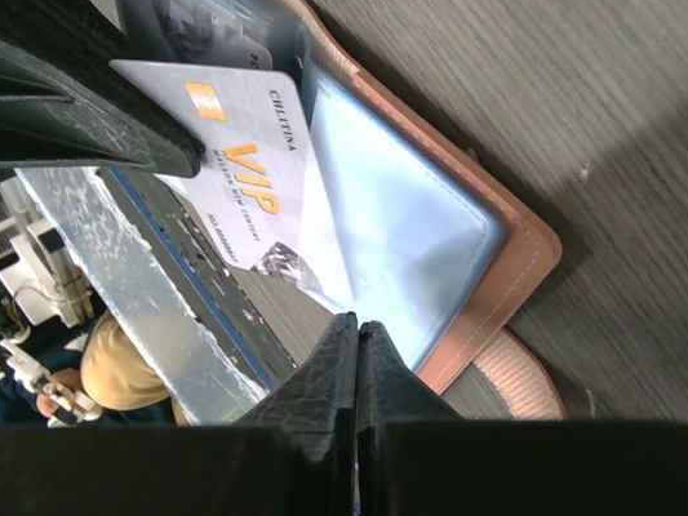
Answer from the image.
Camera-to-surface at (269, 93) range (cm)? No need to be exact.
Roughly 13cm
does the camera sit more than 6.2cm from the surface at (327, 147)
Yes
Work out how far the surface at (581, 159) is from the camera's viewpoint. Answer in cm. No need to be exact.
Roughly 10cm
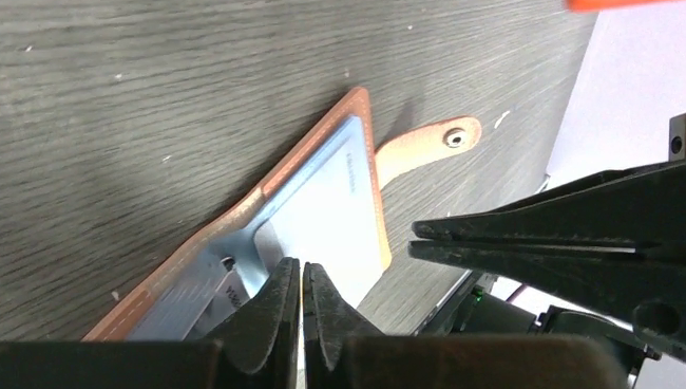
Camera-to-surface at (145, 109) range (cm)? No need to be exact.
Roughly 10cm
does the camera sit more than 20cm from the surface at (672, 8)
Yes
Work out how far the surface at (671, 134) is from the camera's viewpoint. Answer in cm. No need to be exact.
Roughly 16cm
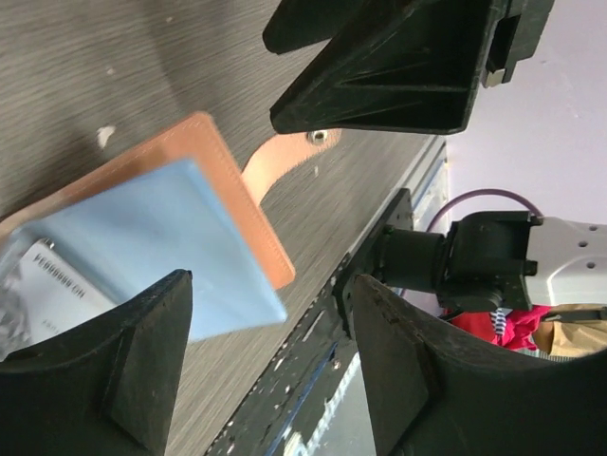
Camera-to-surface at (419, 166) range (cm)? No need to be exact.
Roughly 57cm
does the camera sit more than 24cm from the surface at (606, 229)
Yes
Work out how far the surface at (269, 55) is from the camera's viewpoint. Answer in cm. No need to be exact.
Roughly 26cm
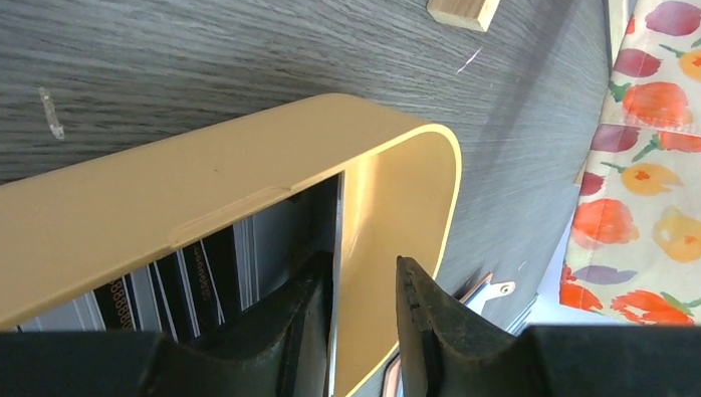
Camera-to-surface at (137, 20) range (cm)? No need to be exact.
Roughly 9cm
does the camera sit more than 99cm from the surface at (599, 36)
No
Work out how far the surface at (665, 355) is from the camera's viewpoint. Answer in cm. No need to be exact.
Roughly 3cm
